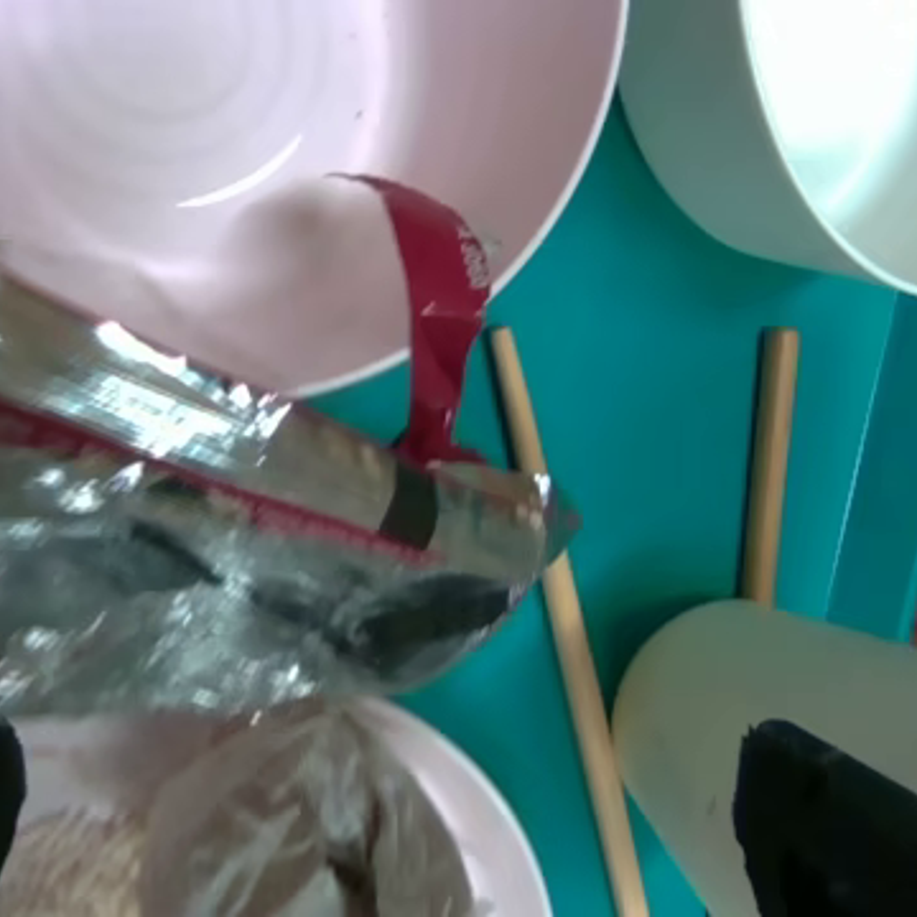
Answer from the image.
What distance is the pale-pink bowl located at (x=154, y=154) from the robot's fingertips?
That's about 9.9 centimetres.
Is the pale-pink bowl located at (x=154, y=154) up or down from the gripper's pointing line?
For pointing at the pale-pink bowl located at (x=154, y=154), the required vertical shift in the gripper's own frame is up.
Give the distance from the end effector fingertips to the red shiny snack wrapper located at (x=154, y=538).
The red shiny snack wrapper located at (x=154, y=538) is 3.5 centimetres away.
